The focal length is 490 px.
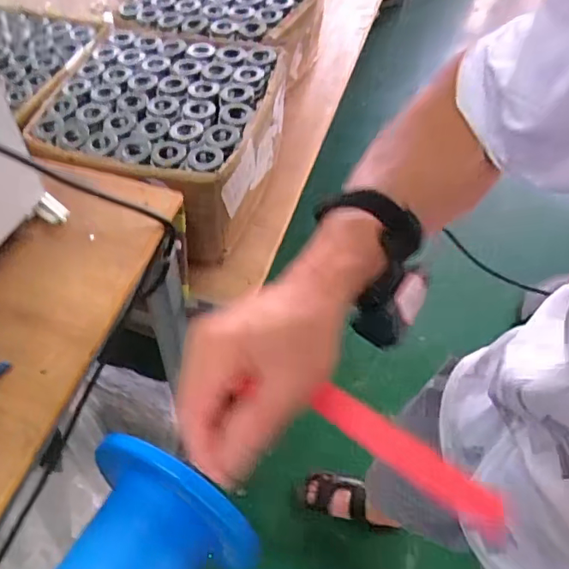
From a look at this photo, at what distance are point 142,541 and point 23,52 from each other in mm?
799

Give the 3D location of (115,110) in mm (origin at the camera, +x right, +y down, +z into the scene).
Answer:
(-252, -254, 697)

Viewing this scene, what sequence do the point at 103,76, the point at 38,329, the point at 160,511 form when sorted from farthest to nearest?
the point at 103,76 > the point at 38,329 > the point at 160,511

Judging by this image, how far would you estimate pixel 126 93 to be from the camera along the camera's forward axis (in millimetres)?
725

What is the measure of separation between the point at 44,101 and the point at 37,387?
1.601ft

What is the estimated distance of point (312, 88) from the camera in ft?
3.668

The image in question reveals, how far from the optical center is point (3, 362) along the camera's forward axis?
41.2cm

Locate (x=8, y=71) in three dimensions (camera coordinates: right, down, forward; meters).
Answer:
(-0.455, -0.350, 0.745)

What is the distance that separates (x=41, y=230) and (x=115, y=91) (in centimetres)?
31.7

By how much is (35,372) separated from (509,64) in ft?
1.398

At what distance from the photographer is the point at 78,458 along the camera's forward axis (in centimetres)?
105.8

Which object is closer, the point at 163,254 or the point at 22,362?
the point at 22,362

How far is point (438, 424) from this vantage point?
1.987 ft

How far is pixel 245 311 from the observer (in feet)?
0.909

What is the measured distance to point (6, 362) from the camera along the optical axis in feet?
1.352

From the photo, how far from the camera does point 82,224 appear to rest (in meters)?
0.522

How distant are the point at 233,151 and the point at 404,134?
12.80 inches

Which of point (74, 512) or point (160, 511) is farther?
point (74, 512)

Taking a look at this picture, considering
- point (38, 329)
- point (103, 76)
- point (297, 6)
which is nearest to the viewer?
point (38, 329)

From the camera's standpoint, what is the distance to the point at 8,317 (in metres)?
0.447

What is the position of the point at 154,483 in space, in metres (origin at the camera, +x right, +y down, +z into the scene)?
(-0.116, 0.175, 0.410)

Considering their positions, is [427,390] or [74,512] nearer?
[427,390]

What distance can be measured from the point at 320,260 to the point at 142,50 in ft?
2.181
